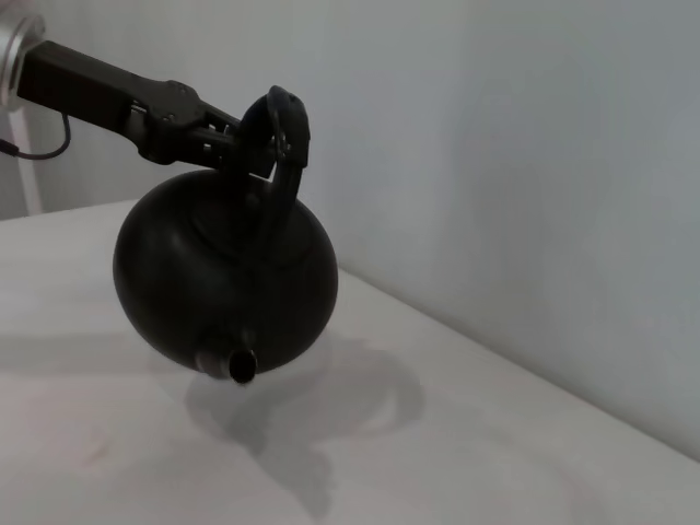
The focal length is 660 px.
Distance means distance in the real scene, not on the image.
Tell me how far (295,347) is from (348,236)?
0.902 ft

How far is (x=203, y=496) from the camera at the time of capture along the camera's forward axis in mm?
357

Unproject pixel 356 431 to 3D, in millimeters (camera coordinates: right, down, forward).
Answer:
(-1, 103, 408)

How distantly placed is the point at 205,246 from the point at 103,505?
0.150m

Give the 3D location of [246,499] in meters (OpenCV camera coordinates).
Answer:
(-0.059, 0.125, 0.355)

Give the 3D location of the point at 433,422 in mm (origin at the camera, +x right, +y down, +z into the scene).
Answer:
(48, 100, 418)

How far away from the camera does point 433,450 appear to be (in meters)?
0.394

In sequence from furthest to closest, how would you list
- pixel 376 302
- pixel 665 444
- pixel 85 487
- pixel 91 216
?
1. pixel 91 216
2. pixel 376 302
3. pixel 665 444
4. pixel 85 487

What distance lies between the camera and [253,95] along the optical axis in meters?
0.661

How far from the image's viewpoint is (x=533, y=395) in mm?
448

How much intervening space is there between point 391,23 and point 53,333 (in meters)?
0.347

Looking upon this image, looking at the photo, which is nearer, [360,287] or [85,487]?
[85,487]

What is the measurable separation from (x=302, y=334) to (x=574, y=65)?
22.1 centimetres

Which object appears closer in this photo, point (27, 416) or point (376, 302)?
point (27, 416)

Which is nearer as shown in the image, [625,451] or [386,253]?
[625,451]

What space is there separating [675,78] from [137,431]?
364 mm

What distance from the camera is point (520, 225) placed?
45.1cm

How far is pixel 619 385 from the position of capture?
1.404 ft

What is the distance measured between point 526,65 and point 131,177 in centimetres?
71.5

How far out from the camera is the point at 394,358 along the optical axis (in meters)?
0.487

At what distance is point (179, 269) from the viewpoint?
32.2 centimetres

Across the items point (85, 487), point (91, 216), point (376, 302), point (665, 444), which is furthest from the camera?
point (91, 216)

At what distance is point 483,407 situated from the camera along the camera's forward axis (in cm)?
43.4
